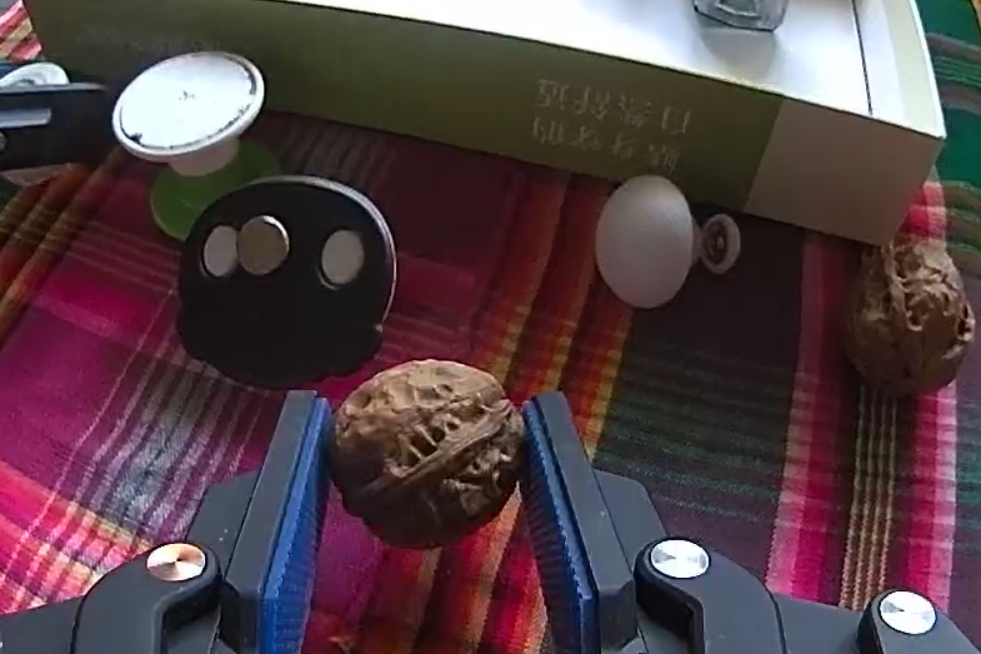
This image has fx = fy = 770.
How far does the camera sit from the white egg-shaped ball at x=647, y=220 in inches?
around 5.5 in
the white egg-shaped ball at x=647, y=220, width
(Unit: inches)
around 0.7 in
